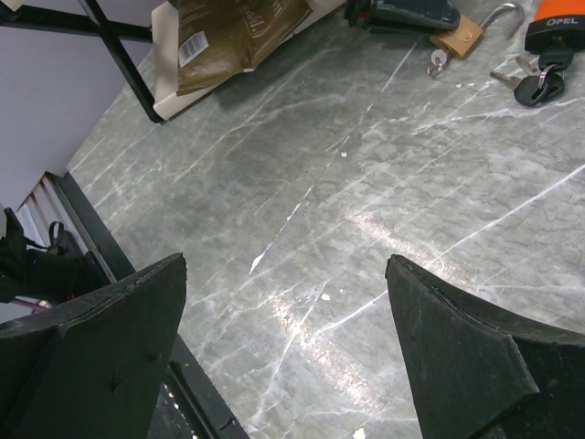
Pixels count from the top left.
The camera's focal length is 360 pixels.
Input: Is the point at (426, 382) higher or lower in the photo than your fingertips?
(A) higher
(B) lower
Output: (B)
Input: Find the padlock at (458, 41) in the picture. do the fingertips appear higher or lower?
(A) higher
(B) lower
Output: (B)
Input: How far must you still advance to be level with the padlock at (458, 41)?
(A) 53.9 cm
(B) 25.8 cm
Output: (B)
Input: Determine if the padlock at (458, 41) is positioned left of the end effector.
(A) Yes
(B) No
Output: (B)
